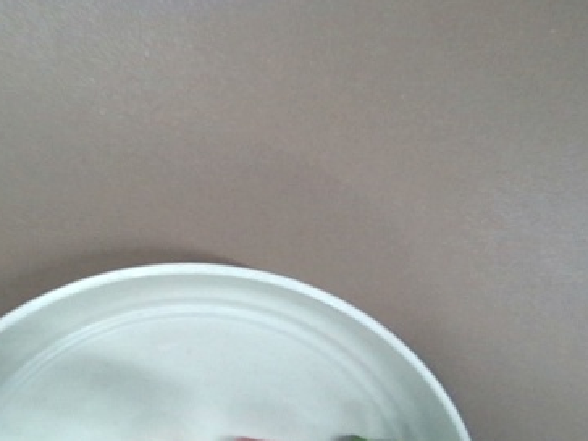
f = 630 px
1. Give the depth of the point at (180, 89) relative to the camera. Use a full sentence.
The estimated depth of the point at (180, 89) from the camera is 20.7cm.
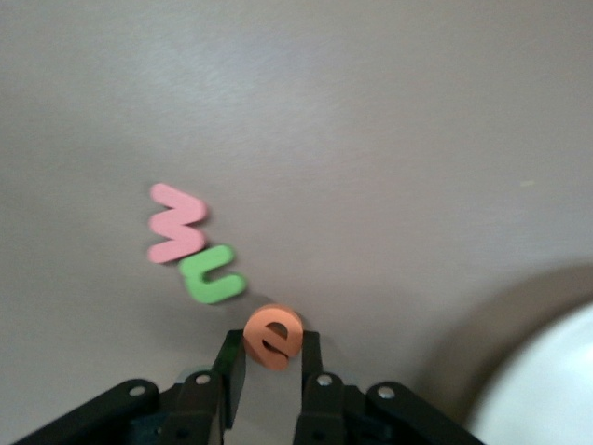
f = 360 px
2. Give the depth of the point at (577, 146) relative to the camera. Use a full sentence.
The estimated depth of the point at (577, 146) from the camera is 16.9cm.
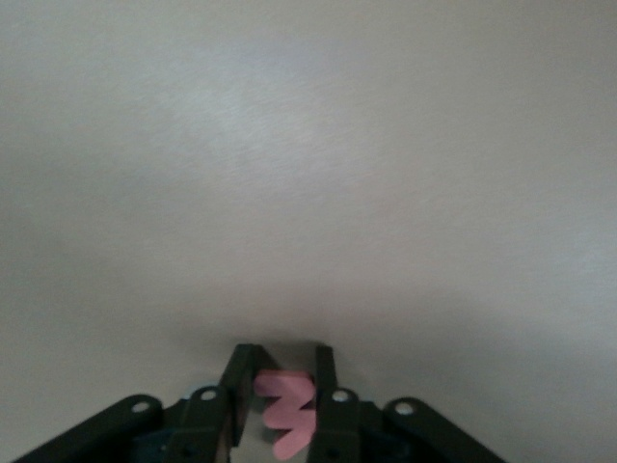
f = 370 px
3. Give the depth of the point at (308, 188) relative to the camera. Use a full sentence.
The estimated depth of the point at (308, 188) from the camera is 16.0cm.
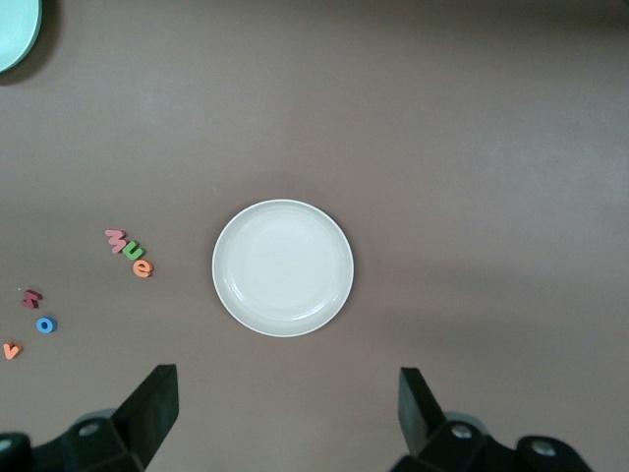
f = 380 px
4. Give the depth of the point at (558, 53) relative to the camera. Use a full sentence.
The estimated depth of the point at (558, 53) from the camera is 50.0cm.
